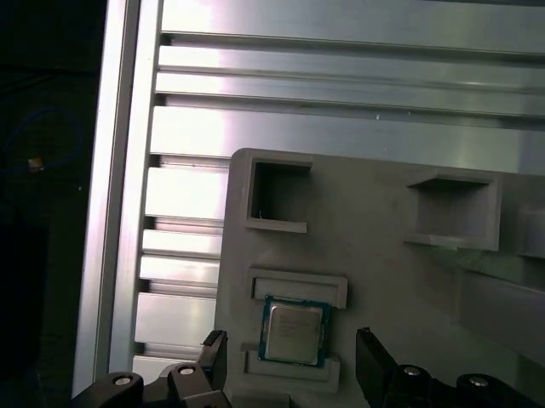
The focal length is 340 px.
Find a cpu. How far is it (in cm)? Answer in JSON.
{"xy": [294, 332], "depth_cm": 18.8}
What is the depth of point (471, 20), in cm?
21.2
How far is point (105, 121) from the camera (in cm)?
21.5
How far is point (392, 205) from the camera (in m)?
0.20
